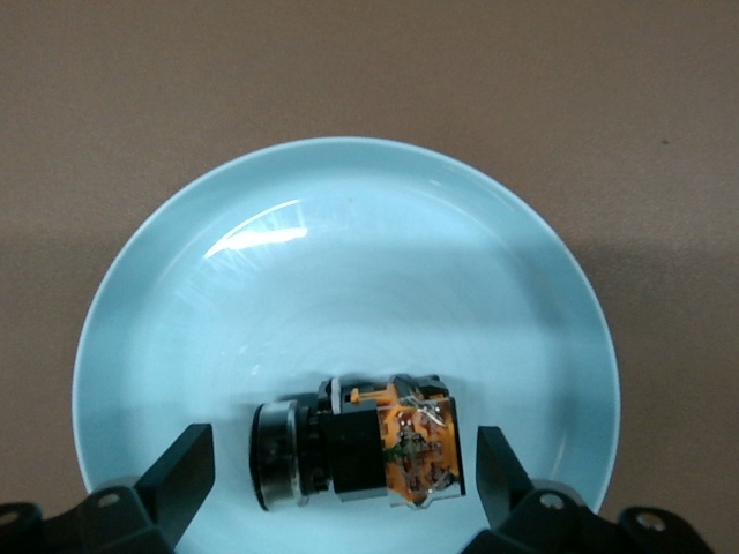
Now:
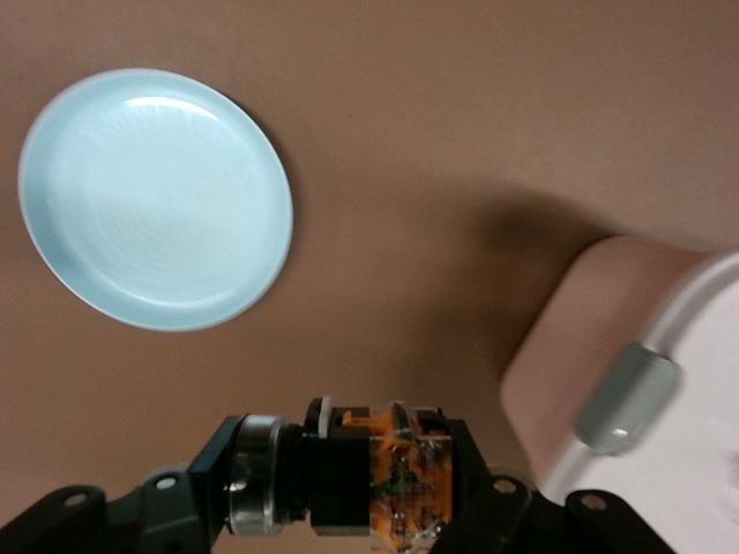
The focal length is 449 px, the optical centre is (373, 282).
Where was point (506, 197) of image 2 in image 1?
out of view
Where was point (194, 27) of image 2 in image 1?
[341, 50]
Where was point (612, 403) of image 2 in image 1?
out of view
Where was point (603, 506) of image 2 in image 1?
on the gripper
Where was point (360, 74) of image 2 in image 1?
[659, 54]
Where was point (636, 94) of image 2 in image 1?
out of view
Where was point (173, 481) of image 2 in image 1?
on the gripper
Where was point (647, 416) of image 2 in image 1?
out of view
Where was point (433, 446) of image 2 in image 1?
moved
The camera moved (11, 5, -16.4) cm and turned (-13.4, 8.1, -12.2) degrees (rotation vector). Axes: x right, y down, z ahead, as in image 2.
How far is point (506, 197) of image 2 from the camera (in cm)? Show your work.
Same point in image 1: out of view, so can't triangulate
Estimated depth: about 35.8 cm
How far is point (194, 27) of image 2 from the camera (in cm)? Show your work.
Same point in image 1: (341, 50)
Lens distortion: small
Corrected for the turn = (341, 50) rotated by (13.4, -8.1, 12.2) degrees = (337, -118)
Disparity in y = -118 - 27 = -145 px
Pixels from centre = -118 - 282 = -400 px
Depth = (focal length * move down - pixels from centre * move ahead) / disparity = (449 * 5 - (-400) * (-16.4)) / (-145) = (2245 - 6560) / (-145) = -4315 / (-145) = 29.8 cm
